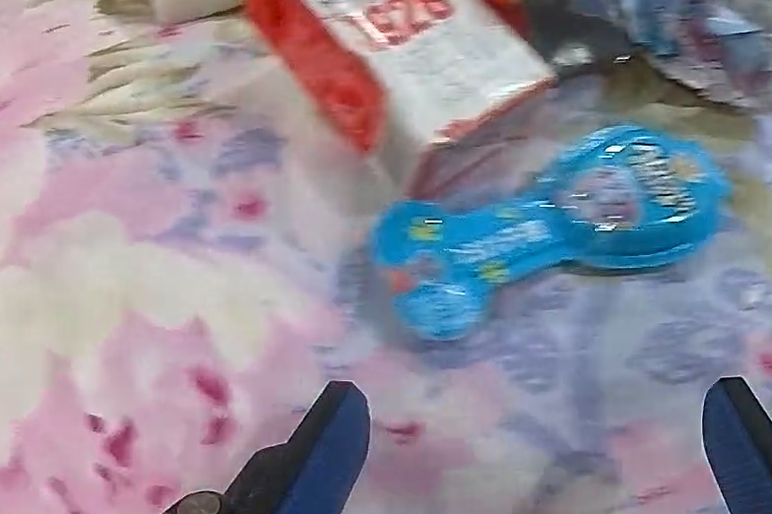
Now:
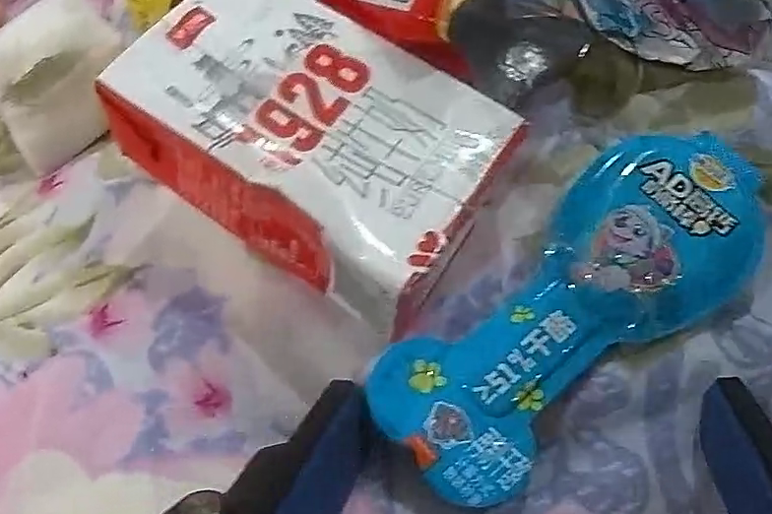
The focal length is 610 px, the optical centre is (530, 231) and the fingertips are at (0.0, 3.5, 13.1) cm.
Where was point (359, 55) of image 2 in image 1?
out of view
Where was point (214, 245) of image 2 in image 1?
[292, 104]
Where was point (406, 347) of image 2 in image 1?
[414, 206]
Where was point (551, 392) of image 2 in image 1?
[510, 274]
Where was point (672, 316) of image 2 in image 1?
[620, 255]
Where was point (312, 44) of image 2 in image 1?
out of view
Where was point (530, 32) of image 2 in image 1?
[586, 34]
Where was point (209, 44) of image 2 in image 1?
out of view
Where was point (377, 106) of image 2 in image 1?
[452, 33]
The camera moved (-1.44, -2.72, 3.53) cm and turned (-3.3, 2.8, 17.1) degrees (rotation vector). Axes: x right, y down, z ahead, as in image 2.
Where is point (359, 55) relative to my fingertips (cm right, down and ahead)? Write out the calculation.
Match in image 1: out of view, so can't triangulate
Depth ≈ 12.2 cm
Right of the camera ≈ -3.6 cm
Down from the camera ≈ -3.7 cm
From the fingertips = (right, down, depth) - fingertips = (-3.6, -3.7, 12.2) - (0.0, 3.5, 13.1) = (-3.6, -7.2, -0.9) cm
Would closing now pinch that exact spot? no
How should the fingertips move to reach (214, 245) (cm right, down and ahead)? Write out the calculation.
Match in image 1: (292, 104)
Lens distortion: large, but it mostly cancels out here
Corrected for the turn = (292, 104) rotated by (3.3, -2.8, -17.1) degrees = (221, 147)
Shift in y = 147 - 245 = -98 px
Pixels from centre = 147 - 231 = -84 px
Depth = (focal length × move down - pixels from centre × move ahead) / shift = (610 × (-2.72) - (-84) × 3.53) / (-98) = (-1659.2 - (-296.52)) / (-98) = -1362.68 / (-98) = 13.9 cm
Right of the camera ≈ -8.0 cm
Down from the camera ≈ 0.3 cm
From the fingertips = (right, down, depth) - fingertips = (-8.0, 0.3, 13.9) - (0.0, 3.5, 13.1) = (-8.0, -3.2, 0.8) cm
Would closing now pinch that exact spot? no
